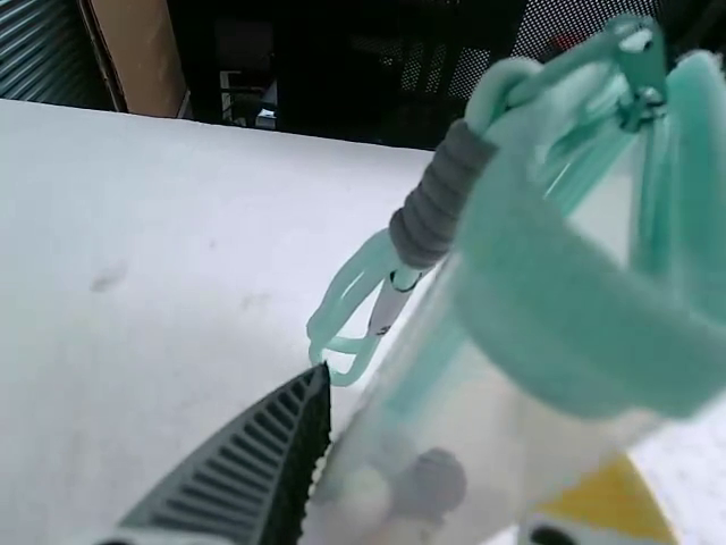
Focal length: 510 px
Q1. Tell me the distance from the camera to point (699, 420).
A1. about 0.299 metres

Q2. Please tell me whether point (24, 318) or point (318, 145) is farther from the camera.
A2. point (318, 145)

Q3. Give me the depth of point (116, 363).
A3. about 0.274 metres

